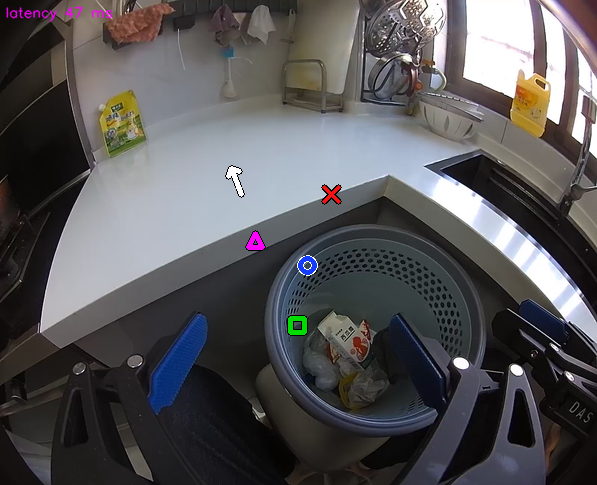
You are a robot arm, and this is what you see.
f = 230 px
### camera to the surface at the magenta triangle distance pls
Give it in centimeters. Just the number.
22.8

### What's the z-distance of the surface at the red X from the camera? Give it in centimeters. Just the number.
25.2

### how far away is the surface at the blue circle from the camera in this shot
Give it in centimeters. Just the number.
29.7

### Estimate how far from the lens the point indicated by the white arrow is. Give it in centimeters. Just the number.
30.5

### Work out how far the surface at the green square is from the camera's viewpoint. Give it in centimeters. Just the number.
33.4

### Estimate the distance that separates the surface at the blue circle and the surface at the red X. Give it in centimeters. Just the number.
9.8

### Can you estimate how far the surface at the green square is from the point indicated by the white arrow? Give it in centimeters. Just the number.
25.2

